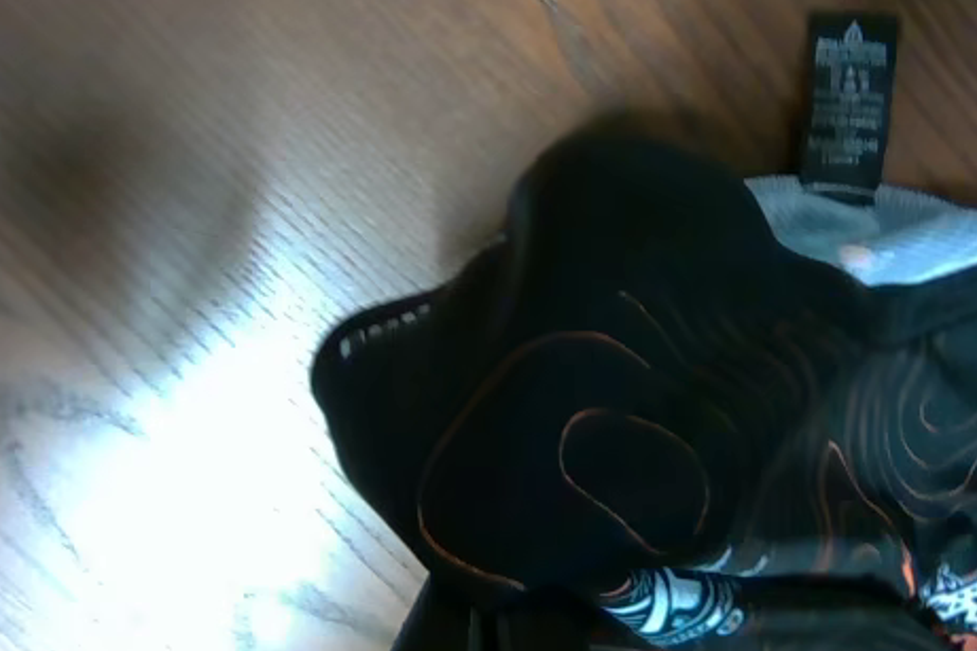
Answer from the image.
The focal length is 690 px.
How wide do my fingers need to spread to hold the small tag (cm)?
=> Approximately 2.5 centimetres.
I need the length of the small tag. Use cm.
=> Approximately 5.9 centimetres.
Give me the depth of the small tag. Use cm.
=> Approximately 21.8 centimetres.
